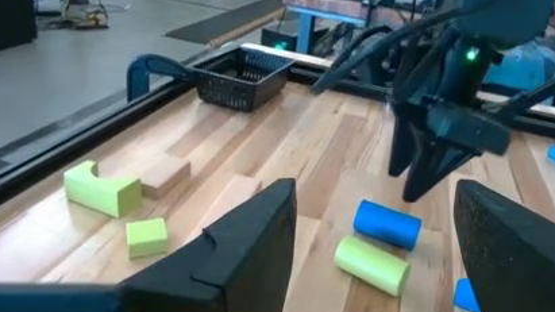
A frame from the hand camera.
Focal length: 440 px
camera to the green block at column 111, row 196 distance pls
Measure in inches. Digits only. 15.4
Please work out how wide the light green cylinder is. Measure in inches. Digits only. 1.1
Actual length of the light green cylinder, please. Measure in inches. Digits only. 2.5
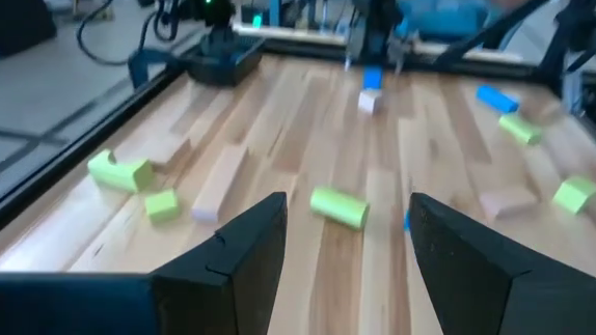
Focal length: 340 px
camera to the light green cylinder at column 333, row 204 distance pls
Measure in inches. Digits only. 14.5
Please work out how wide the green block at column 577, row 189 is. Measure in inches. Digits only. 1.7
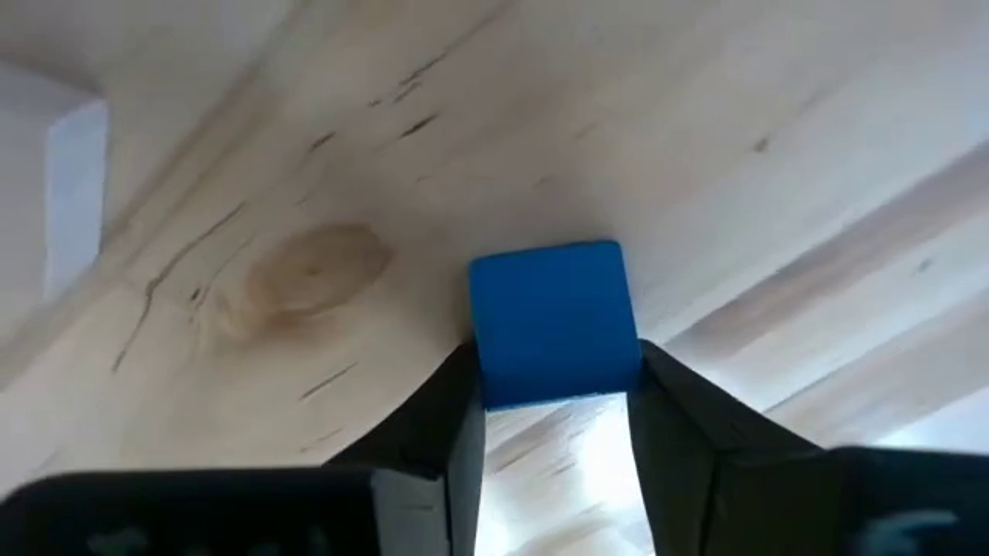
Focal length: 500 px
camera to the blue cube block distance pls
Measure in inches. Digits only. 3.7
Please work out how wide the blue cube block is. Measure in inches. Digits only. 1.1
